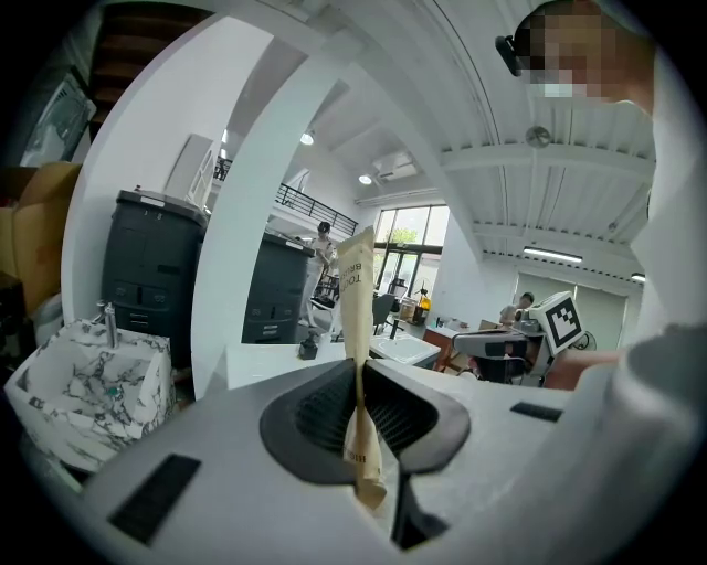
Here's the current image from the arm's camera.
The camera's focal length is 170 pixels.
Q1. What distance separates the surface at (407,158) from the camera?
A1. About 14.1 feet

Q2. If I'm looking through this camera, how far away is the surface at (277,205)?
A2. About 17.1 feet

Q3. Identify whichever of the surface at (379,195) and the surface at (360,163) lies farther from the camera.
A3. The surface at (379,195)

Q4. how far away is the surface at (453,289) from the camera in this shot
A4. About 15.6 feet

